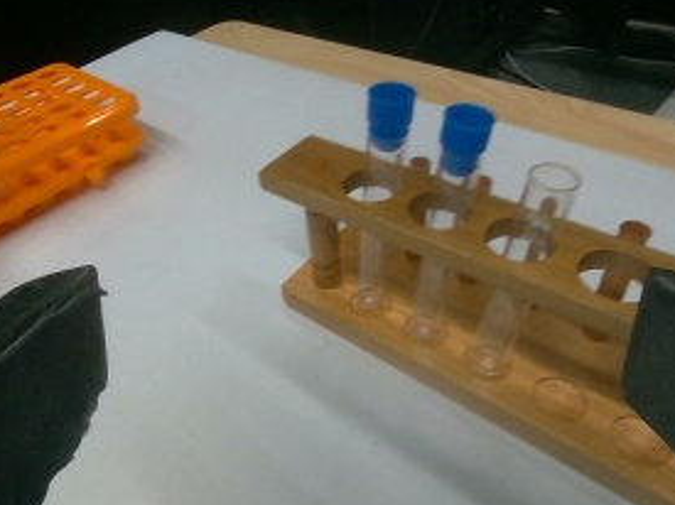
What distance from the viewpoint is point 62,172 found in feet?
1.175

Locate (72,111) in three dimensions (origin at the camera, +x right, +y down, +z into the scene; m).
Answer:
(-0.186, -0.099, 0.363)

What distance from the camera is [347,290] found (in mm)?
265

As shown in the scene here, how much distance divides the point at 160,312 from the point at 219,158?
0.486ft

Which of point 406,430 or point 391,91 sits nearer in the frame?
point 391,91

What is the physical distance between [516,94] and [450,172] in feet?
1.064

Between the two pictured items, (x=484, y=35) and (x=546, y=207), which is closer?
(x=546, y=207)

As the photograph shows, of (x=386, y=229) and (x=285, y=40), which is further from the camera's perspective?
(x=285, y=40)

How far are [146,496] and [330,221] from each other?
0.450 ft

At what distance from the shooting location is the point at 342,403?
0.236m

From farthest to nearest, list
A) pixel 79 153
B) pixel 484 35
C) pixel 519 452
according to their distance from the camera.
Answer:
1. pixel 484 35
2. pixel 79 153
3. pixel 519 452

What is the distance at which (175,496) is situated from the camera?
0.688ft

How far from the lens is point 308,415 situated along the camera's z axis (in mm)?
232

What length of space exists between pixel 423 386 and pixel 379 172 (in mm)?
101

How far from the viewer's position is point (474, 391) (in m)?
0.220

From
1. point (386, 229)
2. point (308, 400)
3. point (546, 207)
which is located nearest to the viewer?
point (546, 207)

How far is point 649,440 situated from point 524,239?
9.3cm

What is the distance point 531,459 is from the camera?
0.212m

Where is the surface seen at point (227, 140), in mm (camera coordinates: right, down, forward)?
(-86, -86, 409)

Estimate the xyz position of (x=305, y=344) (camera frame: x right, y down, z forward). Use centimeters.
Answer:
(-1.6, 4.5, 26.1)

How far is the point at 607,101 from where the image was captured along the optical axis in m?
1.602

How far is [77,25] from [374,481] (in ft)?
4.016

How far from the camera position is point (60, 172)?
14.10 inches
